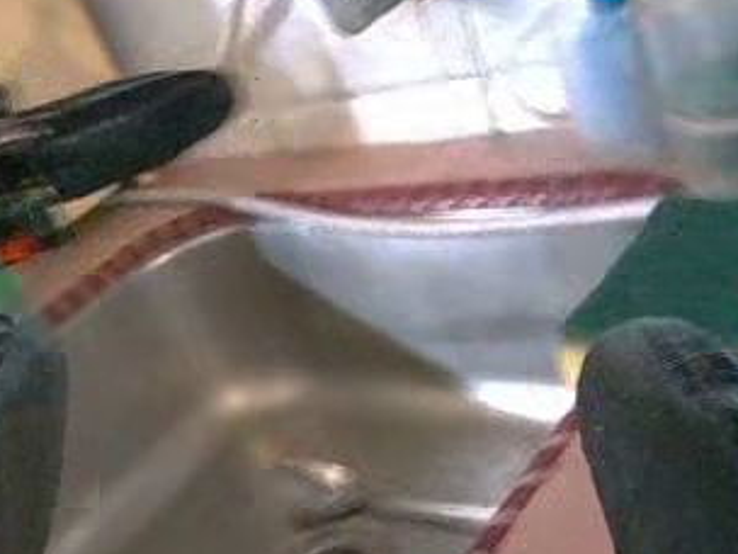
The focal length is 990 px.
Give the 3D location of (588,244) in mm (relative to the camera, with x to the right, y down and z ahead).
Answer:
(106, -16, 497)

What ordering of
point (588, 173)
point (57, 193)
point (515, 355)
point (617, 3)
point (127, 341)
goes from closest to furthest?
point (57, 193), point (617, 3), point (588, 173), point (515, 355), point (127, 341)

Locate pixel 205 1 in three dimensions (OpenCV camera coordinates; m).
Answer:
(-0.120, -0.200, 0.706)

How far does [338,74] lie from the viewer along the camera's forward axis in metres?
0.672

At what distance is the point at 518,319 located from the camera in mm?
569

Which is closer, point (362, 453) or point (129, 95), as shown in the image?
point (129, 95)

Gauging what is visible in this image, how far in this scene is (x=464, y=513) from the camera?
0.564 m

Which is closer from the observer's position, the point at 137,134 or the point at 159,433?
the point at 137,134

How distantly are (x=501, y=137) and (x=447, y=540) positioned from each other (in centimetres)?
24.2

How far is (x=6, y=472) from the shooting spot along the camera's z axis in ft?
0.251

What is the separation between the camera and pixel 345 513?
0.605 meters

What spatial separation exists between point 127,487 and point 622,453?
0.614 meters

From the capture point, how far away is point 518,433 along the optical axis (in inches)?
23.46

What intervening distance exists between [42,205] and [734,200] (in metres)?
0.255

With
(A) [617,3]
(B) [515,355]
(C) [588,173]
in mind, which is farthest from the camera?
(B) [515,355]

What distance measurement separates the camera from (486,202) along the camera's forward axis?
0.541 meters

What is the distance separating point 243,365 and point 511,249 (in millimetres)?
255

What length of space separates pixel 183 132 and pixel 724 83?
21.1 centimetres

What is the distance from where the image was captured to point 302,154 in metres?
0.724

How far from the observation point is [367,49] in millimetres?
645

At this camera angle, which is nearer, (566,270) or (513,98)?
(566,270)

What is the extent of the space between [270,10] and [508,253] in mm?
259

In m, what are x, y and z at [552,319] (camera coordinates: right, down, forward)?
(0.099, 0.024, 0.552)
